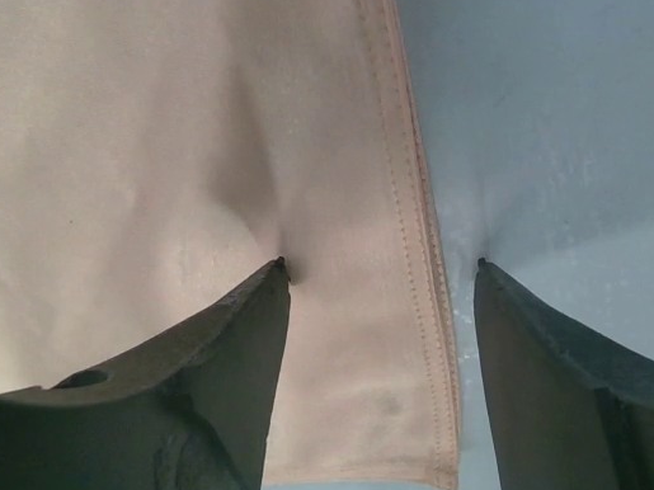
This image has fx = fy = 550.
finger-to-cloth located at x=128, y=114 gap: 7.4 centimetres
